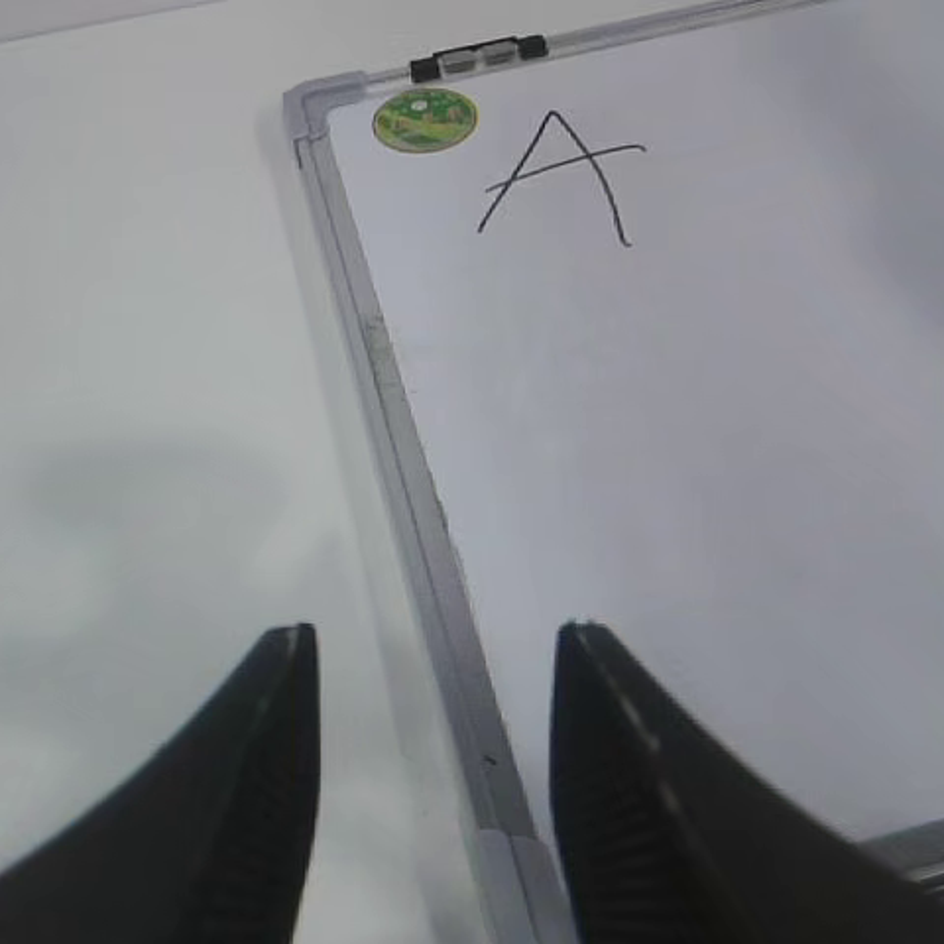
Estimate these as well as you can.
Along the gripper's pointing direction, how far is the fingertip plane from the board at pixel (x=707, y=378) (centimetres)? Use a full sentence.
Depth-wise, along the approach, the board at pixel (x=707, y=378) lies in front of the fingers by 28.8cm.
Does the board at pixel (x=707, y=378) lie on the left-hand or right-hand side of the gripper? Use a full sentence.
With respect to the fingers, the board at pixel (x=707, y=378) is located on the right.
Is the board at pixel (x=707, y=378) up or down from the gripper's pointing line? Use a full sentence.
For pointing at the board at pixel (x=707, y=378), the required vertical shift in gripper coordinates is down.
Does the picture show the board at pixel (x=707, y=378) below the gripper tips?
No.
